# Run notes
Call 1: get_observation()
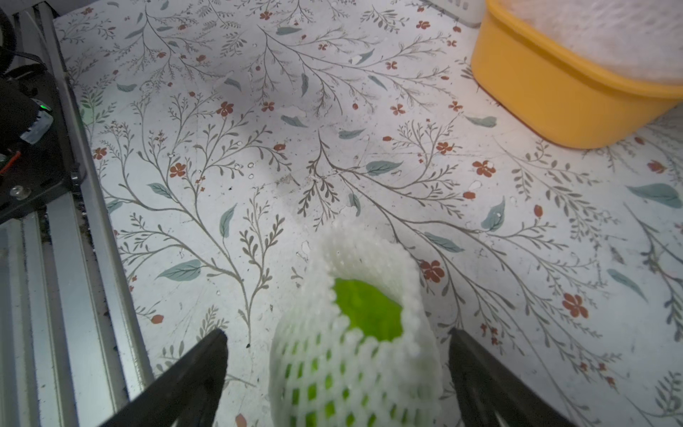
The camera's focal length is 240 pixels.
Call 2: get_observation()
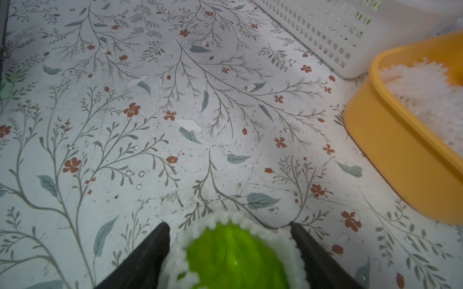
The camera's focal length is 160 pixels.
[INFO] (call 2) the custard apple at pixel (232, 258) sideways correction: right: 0.001 m
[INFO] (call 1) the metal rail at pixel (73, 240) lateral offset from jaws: left: 0.226 m
